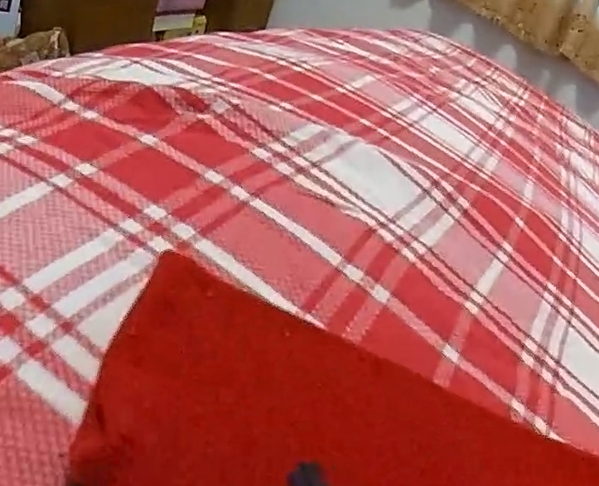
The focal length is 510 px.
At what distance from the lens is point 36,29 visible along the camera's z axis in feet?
4.528

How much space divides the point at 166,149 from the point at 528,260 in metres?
0.220

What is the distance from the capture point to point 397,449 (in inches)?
5.41

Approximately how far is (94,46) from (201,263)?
149.4cm

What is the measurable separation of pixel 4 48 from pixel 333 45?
1186mm

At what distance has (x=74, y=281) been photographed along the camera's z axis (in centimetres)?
14.7

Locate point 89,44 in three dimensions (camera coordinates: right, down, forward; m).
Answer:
(-0.600, -0.639, 1.386)

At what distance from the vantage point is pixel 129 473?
0.100m

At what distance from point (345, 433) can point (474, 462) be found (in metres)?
0.048

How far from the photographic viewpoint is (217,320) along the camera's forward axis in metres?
0.148

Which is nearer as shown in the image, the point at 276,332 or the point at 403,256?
the point at 276,332

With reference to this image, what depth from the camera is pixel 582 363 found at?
243mm

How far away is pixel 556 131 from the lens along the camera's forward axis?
2.422ft

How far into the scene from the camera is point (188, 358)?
13.4 centimetres

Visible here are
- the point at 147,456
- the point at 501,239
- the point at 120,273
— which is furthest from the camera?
the point at 501,239

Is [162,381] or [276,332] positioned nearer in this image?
[162,381]

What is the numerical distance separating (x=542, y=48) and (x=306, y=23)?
103.0 centimetres

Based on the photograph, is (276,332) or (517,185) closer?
(276,332)

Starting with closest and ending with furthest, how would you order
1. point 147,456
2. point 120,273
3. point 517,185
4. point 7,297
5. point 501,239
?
point 147,456 < point 7,297 < point 120,273 < point 501,239 < point 517,185

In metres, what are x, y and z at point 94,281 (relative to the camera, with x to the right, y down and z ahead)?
(-0.064, 0.011, 0.150)

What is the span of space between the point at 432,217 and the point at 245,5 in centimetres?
196.7

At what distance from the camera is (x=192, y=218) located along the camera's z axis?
0.630ft

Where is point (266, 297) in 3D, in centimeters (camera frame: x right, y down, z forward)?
(-1.1, 1.9, 17.2)
